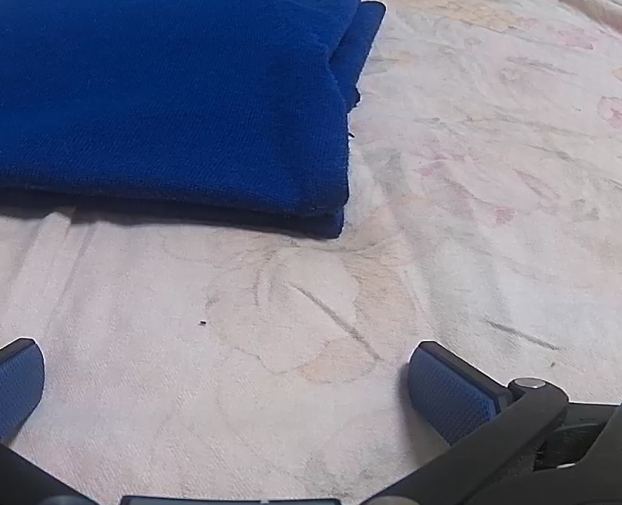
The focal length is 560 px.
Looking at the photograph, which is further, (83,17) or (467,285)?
(83,17)

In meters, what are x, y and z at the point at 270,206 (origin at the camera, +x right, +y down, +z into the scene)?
(-0.014, -0.015, 0.186)

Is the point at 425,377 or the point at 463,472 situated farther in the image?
the point at 425,377

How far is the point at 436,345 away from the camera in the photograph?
0.476 feet

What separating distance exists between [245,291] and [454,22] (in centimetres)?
29.2

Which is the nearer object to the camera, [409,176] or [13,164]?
[13,164]

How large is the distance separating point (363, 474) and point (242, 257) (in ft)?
0.273

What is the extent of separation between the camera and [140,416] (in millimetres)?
133

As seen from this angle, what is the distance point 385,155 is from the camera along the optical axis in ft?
0.771

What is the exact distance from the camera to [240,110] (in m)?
0.211

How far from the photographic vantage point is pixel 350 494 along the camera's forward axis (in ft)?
0.402

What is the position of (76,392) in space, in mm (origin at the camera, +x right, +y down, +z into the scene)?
(-61, 38, 136)

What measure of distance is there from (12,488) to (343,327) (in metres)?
0.115

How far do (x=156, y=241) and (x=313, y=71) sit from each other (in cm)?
9.7

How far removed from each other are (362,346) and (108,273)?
0.082 m

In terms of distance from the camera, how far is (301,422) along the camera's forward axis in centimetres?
13.7

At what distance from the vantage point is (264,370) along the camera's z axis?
5.87 inches

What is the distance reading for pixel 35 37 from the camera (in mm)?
233

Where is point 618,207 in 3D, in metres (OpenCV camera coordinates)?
(0.136, -0.017, 0.218)

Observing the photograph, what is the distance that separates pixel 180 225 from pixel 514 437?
141 mm

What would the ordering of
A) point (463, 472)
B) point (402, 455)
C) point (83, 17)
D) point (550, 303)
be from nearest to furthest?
point (463, 472) → point (402, 455) → point (550, 303) → point (83, 17)

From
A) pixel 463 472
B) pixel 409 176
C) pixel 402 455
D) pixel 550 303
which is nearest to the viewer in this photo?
pixel 463 472

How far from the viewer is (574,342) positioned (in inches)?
6.30
